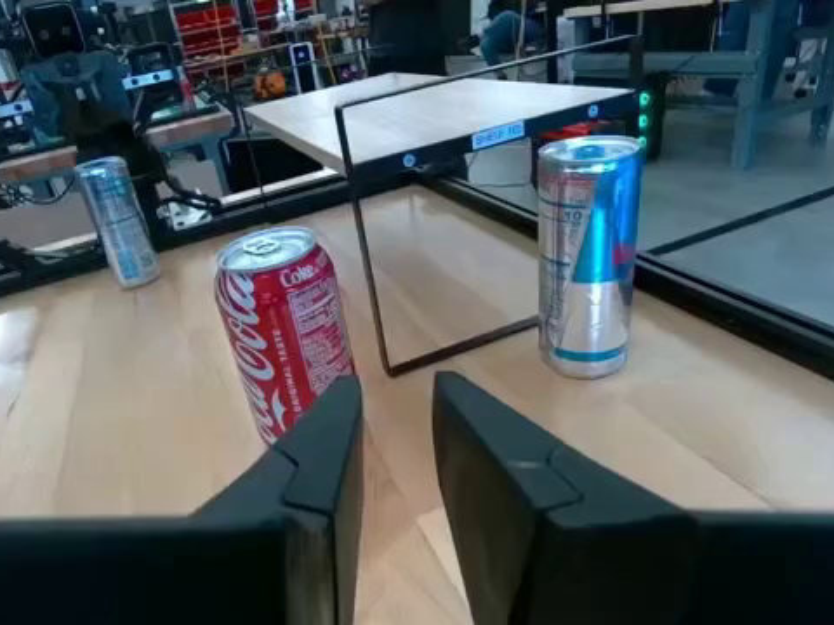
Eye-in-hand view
In camera coordinates, the red canned beverage at <277, 276> has a depth of 10.7 inches.
The sideways correction needed to align the end effector with the red canned beverage at <277, 276> is 1.6 inches to the left.
